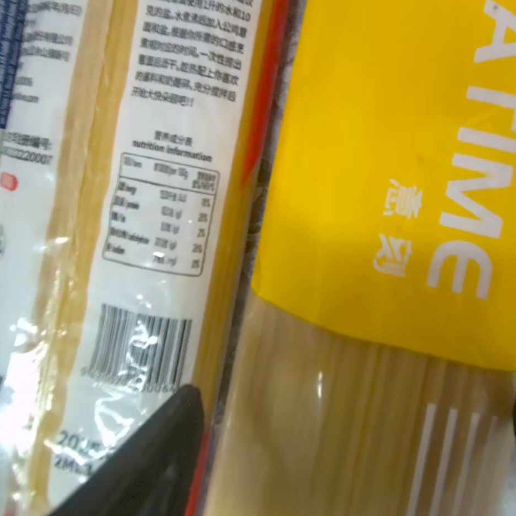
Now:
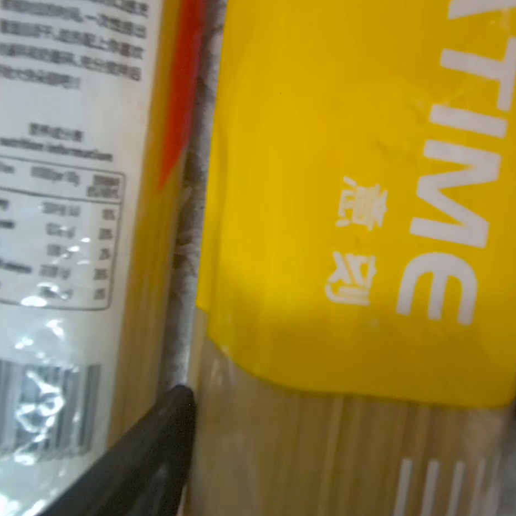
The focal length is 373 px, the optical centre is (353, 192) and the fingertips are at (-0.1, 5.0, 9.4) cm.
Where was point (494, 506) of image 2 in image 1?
[506, 459]
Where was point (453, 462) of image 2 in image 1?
[469, 412]
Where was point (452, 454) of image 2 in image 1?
[468, 405]
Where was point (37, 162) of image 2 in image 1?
[159, 159]
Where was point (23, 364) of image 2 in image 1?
[136, 314]
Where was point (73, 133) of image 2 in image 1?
[185, 139]
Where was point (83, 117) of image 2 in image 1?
[193, 128]
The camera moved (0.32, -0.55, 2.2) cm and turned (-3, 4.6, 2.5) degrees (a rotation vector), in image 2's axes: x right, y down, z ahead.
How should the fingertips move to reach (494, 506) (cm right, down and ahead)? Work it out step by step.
Same point in image 1: (506, 459)
Lens distortion: small
Corrected for the turn = (506, 459) rotated by (3, -4.6, -2.5) degrees = (478, 418)
Disparity in y = 418 - 506 = -88 px
Pixels from centre = 418 - 192 = 226 px
Depth = (focal length * move down - pixels from centre * move ahead) / disparity = (373 * (-0.55) - 226 * 2.2) / (-88) = (-205.15 - 497.2) / (-88) = -702.35 / (-88) = 8.0 cm
Right of the camera ≈ 3.0 cm
Down from the camera ≈ 6.3 cm
Offset = (right, down, depth) - fingertips = (3.0, 6.3, 8.0) - (-0.1, 5.0, 9.4) = (3.1, 1.3, -1.4) cm
If I closed now, would that point be between the fingertips? maybe
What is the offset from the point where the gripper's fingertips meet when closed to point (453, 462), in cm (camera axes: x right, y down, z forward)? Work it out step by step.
Same point in image 1: (469, 412)
Lens distortion: small
Corrected for the turn = (469, 412) rotated by (3, -4.6, -2.5) degrees = (443, 378)
Disparity in y = 378 - 462 = -84 px
Pixels from centre = 378 - 192 = 186 px
Depth = (focal length * move down - pixels from centre * move ahead) / disparity = (373 * (-0.55) - 186 * 2.2) / (-84) = (-205.15 - 409.2) / (-84) = -614.35 / (-84) = 7.3 cm
Right of the camera ≈ 2.0 cm
Down from the camera ≈ 5.0 cm
Offset = (right, down, depth) - fingertips = (2.0, 5.0, 7.3) - (-0.1, 5.0, 9.4) = (2.1, 0.0, -2.1) cm
If I closed now, would that point be between the fingertips? maybe
